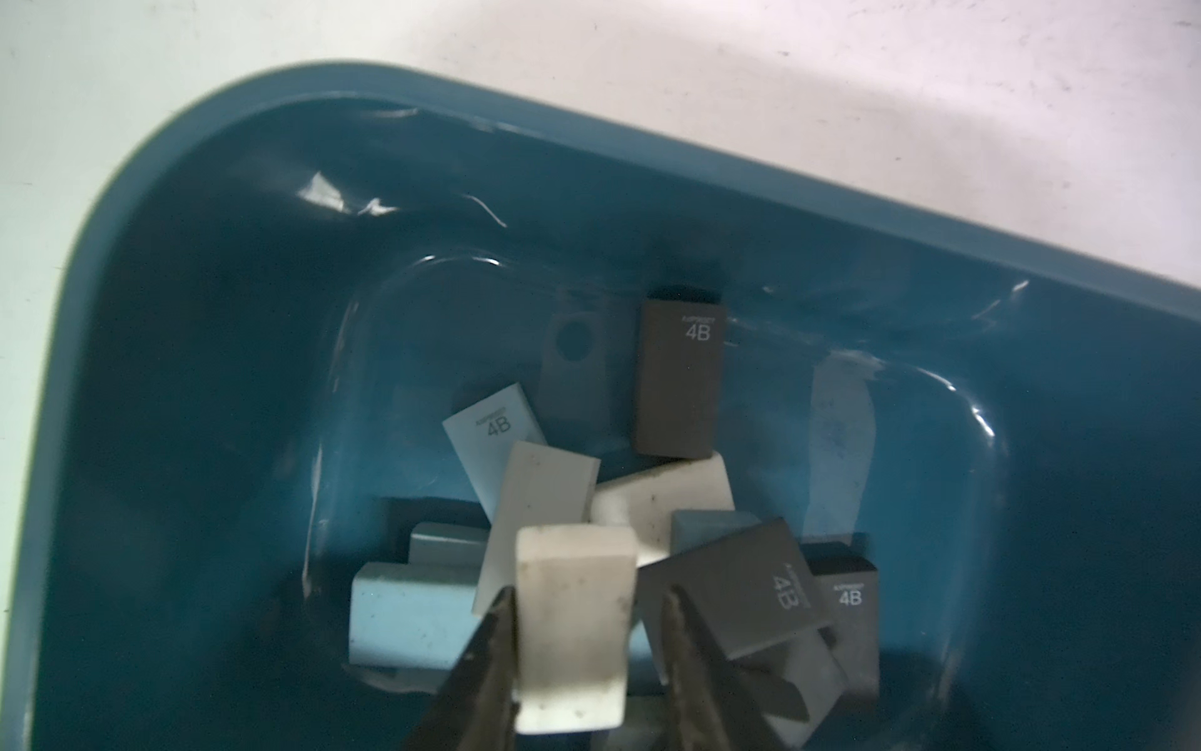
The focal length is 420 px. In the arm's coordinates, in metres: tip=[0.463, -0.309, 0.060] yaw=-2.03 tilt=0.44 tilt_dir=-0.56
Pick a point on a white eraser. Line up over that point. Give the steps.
White eraser: pixel (571, 649)
Going straight down, the gripper lands at: (594, 608)
Gap right in the image ≈ -0.005 m
Gap up in the image ≈ 0.000 m
Image right, in the arm's axes = (cos(yaw), sin(yaw)) = (cos(-2.03), sin(-2.03)) = (-0.443, -0.896)
Image up, in the arm's axes = (-sin(yaw), cos(yaw)) = (0.896, -0.443)
Move = gap right × image right + gap up × image up = -0.005 × (-0.443, -0.896) + 0.000 × (0.896, -0.443) = (0.002, 0.004) m
Goal = tip + move = (0.463, -0.309) + (0.002, 0.004) = (0.465, -0.305) m
Distance to move = √(0.002² + 0.004²) = 0.004 m
Lined up to begin with (within 0.02 m)? 0.004 < 0.02, so yes
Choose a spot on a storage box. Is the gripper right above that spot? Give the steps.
Storage box: pixel (780, 188)
Going straight down, the gripper lands at: (594, 608)
Gap right in the image ≈ 0.031 m
Gap up in the image ≈ 0.080 m
Image right, in the arm's axes = (cos(yaw), sin(yaw)) = (cos(-2.03), sin(-2.03)) = (-0.443, -0.896)
Image up, in the arm's axes = (-sin(yaw), cos(yaw)) = (0.896, -0.443)
Move = gap right × image right + gap up × image up = 0.031 × (-0.443, -0.896) + 0.080 × (0.896, -0.443) = (0.058, -0.063) m
Goal = tip + move = (0.463, -0.309) + (0.058, -0.063) = (0.521, -0.372) m
Distance to move = √(0.058² + (-0.063)²) = 0.086 m
Lined up (within 0.02 m)? 0.086 ≥ 0.02, so no
